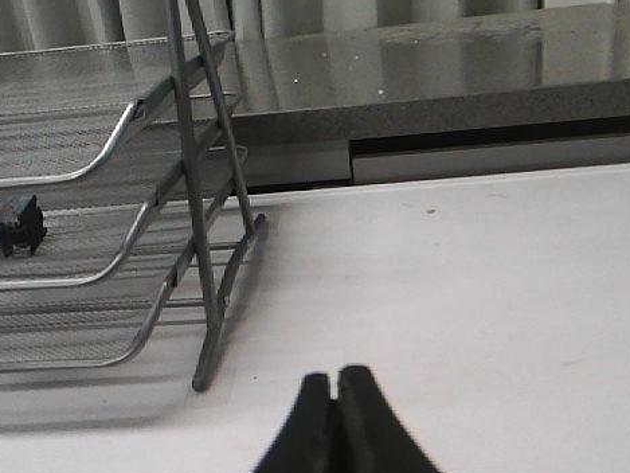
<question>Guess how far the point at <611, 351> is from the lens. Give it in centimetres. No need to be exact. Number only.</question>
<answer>43</answer>
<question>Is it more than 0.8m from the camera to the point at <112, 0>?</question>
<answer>yep</answer>
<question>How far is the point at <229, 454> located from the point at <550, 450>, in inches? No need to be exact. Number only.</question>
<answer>7</answer>
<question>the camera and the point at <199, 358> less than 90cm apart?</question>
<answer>yep</answer>
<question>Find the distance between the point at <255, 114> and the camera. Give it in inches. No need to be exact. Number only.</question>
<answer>28</answer>
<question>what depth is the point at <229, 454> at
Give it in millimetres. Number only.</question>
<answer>387</answer>
